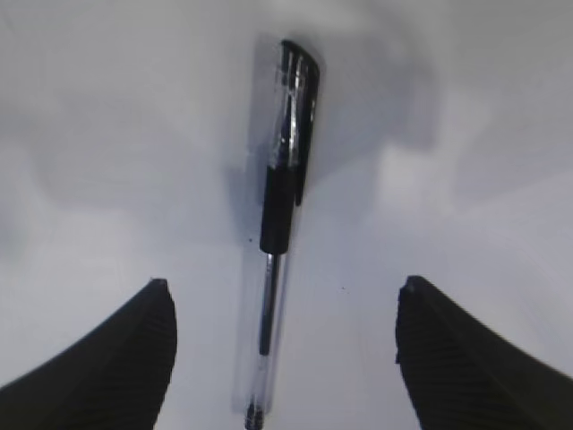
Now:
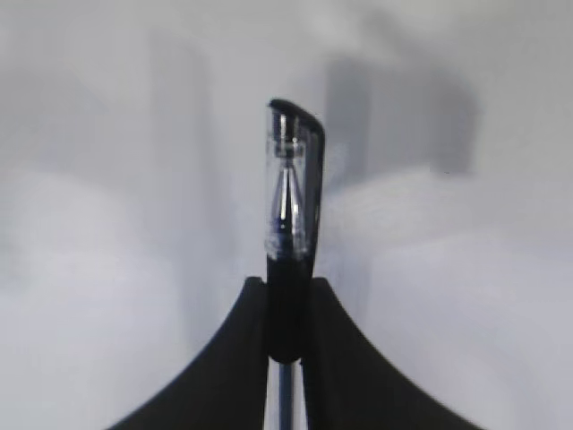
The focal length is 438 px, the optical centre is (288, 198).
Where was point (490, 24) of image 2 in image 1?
out of view
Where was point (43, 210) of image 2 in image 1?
[22, 192]
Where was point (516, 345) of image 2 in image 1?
[504, 250]
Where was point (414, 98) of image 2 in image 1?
[351, 13]
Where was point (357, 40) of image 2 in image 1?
out of view
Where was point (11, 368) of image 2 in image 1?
[30, 346]
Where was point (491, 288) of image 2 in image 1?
[469, 197]
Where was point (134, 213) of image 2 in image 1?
[106, 180]
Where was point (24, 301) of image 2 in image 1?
[27, 281]
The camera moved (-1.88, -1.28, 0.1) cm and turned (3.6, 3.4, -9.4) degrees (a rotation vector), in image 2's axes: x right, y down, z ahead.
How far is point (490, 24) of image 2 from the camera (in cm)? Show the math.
Match in image 1: out of view, so can't triangulate
Depth ≈ 12.4 cm
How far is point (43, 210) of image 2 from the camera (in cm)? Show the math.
Match in image 1: (22, 192)
Lens distortion: small
Without the rotation = (22, 192) rotated by (-3.6, -3.4, 9.4) degrees = (-12, 173)
Disparity in x = -12 - 43 = -55 px
Pixels from centre = -12 - 288 = -300 px
Depth = (focal length * move right - pixels from centre * move ahead) / disparity = (438 * (-1.88) - (-300) * 0.1) / (-55) = (-823.44 - (-30)) / (-55) = -793.44 / (-55) = 14.4 cm
